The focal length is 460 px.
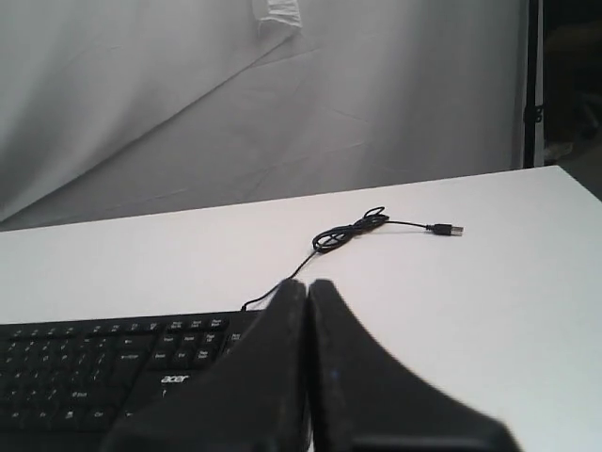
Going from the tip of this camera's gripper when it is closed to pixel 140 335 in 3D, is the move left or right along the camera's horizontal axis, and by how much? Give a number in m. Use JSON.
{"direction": "left", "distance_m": 0.145}

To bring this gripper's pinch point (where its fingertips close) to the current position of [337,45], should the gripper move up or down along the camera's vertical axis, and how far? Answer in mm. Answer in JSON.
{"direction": "up", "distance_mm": 370}

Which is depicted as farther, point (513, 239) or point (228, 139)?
point (228, 139)

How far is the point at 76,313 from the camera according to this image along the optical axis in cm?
50.3

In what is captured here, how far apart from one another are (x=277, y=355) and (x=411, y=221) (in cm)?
49.6

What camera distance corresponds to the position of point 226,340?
39.4cm

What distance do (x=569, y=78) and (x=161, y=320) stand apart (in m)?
2.358

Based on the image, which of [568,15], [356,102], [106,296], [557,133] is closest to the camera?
[106,296]

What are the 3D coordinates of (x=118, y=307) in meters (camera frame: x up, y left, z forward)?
(-0.108, 0.194, 0.499)

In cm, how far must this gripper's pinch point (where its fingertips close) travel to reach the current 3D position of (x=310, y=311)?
2.4

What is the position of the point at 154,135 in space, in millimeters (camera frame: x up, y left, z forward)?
(166, 341, 1089)

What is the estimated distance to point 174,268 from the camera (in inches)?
21.77

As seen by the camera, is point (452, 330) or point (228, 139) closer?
point (452, 330)

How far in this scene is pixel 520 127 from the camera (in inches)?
40.85

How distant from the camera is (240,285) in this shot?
49.7cm

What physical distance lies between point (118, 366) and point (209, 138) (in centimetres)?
75.9

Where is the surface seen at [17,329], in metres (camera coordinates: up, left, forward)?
(-0.121, 0.278, 0.459)

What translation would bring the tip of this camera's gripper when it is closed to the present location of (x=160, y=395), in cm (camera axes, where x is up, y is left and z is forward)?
(-11.1, 10.9, 23.9)

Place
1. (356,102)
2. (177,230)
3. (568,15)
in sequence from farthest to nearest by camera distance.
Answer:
(568,15) > (356,102) > (177,230)

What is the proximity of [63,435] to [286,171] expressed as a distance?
81.4 centimetres

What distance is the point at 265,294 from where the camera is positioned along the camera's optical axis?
47.1cm

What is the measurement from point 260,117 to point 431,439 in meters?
1.034

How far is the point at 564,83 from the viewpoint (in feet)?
7.256

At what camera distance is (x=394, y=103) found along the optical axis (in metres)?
1.021

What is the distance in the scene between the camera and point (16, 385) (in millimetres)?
389
